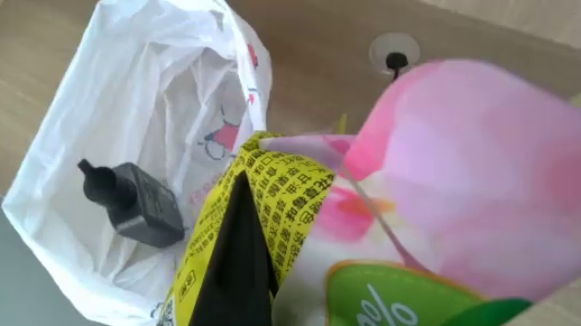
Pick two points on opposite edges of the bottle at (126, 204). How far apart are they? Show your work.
Actual size ≈ 5.8 cm
Endpoints: (110, 221), (152, 178)
Size in pixels = sqrt((152 - 110)^2 + (221 - 178)^2) = 60 px
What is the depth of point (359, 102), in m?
0.428
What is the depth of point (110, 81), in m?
0.385
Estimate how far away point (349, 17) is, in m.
0.473
